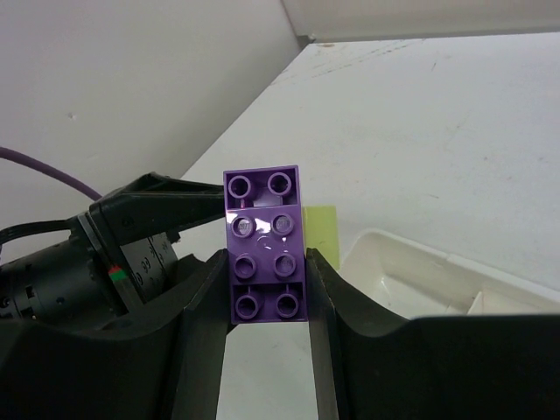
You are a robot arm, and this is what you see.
Question: Tell me how far into the scene the spot at (x=342, y=171) sits, measured from the camera. Answer in a sentence.
Answer: The camera is 42.4 cm from the spot at (x=342, y=171).

Question: I need to know: is the spot at (x=452, y=19) over 80 cm from the camera?
Answer: No.

Question: farther from camera: the spot at (x=84, y=178) or the spot at (x=422, y=274)? Answer in a sentence.
Answer: The spot at (x=84, y=178) is more distant.

